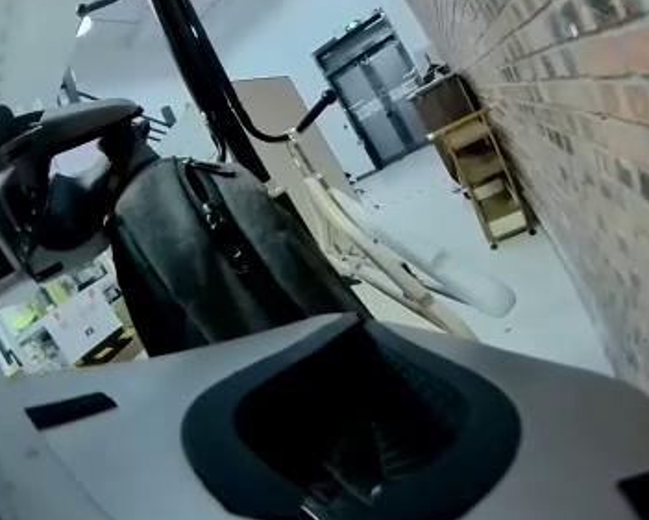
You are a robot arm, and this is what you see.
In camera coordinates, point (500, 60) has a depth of 23.5 in.
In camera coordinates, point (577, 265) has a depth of 32.1 in.
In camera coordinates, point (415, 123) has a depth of 183.0 in.
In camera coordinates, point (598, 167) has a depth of 13.6 in.
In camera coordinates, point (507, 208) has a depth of 59.9 in.
